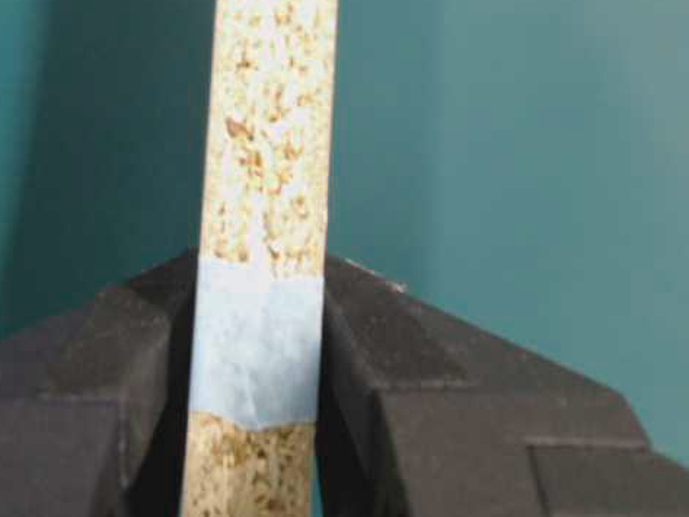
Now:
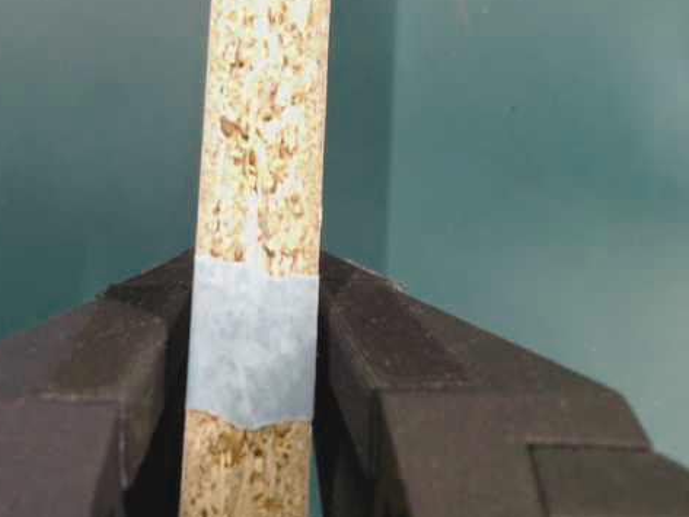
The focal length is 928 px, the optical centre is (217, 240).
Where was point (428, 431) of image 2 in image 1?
on the gripper
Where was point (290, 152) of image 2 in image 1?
moved
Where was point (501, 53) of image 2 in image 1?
out of view
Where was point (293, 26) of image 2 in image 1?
moved
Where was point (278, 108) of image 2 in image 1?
moved
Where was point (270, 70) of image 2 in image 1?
moved
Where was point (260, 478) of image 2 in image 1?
moved
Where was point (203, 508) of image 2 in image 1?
moved
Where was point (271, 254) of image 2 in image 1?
moved
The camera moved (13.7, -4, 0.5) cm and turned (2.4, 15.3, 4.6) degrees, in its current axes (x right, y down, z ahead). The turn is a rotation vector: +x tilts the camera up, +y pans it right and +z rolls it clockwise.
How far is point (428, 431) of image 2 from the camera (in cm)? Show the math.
Same point in image 1: it moves with the camera, so can't triangulate
Estimated depth ≈ 7.7 cm
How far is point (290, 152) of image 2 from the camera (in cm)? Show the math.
Same point in image 1: it moved, so can't triangulate
Estimated depth ≈ 12.4 cm
